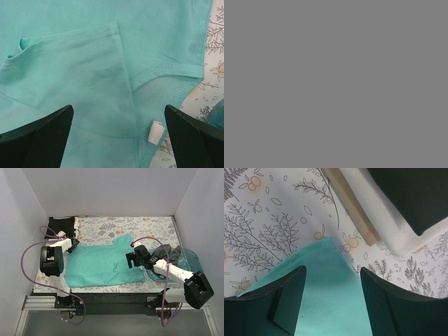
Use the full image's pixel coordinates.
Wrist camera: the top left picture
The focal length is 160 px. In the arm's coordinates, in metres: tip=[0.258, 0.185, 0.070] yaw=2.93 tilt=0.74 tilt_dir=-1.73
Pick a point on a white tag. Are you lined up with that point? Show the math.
White tag: at (155, 132)
Spot straight below the gripper: (121, 97)
Gap right in the picture ≈ 0.045 m
Gap up in the picture ≈ -0.043 m
Picture right, in the arm's axes = (cos(yaw), sin(yaw)) = (cos(2.93), sin(2.93)) = (-0.978, 0.210)
Picture up, in the arm's axes = (-sin(yaw), cos(yaw)) = (-0.210, -0.978)
Move = gap right × picture right + gap up × picture up = 0.045 × (-0.978, 0.210) + (-0.043) × (-0.210, -0.978) = (-0.035, 0.052) m
Target = tip + move = (0.258, 0.185) + (-0.035, 0.052) = (0.223, 0.237) m
Distance to move = √((-0.035)² + 0.052²) = 0.063 m
Lined up (within 0.02 m)? 0.063 ≥ 0.02, so no
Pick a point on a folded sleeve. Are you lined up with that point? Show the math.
Folded sleeve: at (79, 70)
Spot straight below the gripper: (121, 97)
Gap right in the picture ≈ -0.053 m
Gap up in the picture ≈ 0.034 m
Picture right, in the arm's axes = (cos(yaw), sin(yaw)) = (cos(2.93), sin(2.93)) = (-0.978, 0.210)
Picture up, in the arm's axes = (-sin(yaw), cos(yaw)) = (-0.210, -0.978)
Move = gap right × picture right + gap up × picture up = -0.053 × (-0.978, 0.210) + 0.034 × (-0.210, -0.978) = (0.045, -0.044) m
Target = tip + move = (0.258, 0.185) + (0.045, -0.044) = (0.303, 0.141) m
Distance to move = √(0.045² + (-0.044)²) = 0.063 m
Lined up (within 0.02 m)? 0.063 ≥ 0.02, so no
